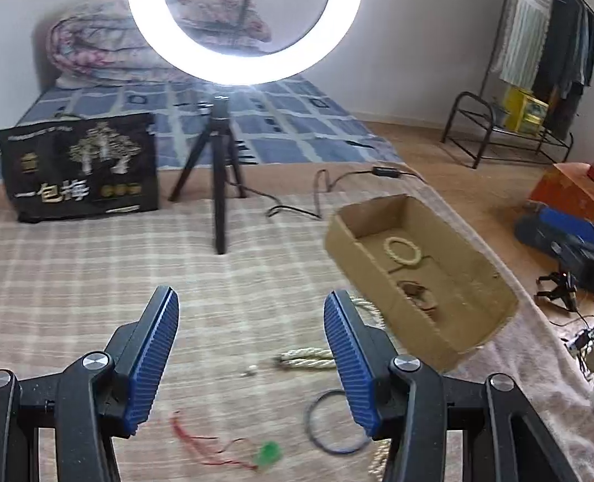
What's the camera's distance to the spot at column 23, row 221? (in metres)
About 0.381 metres from the camera.
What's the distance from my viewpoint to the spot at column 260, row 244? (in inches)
It's 18.5 inches away.
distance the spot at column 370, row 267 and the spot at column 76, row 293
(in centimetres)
Around 34.8 centimetres, point to point.
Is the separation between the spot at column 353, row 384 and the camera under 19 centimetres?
yes
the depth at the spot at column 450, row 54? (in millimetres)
It's about 1790 millimetres away.
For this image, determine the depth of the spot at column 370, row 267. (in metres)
Its depth is about 0.402 metres.
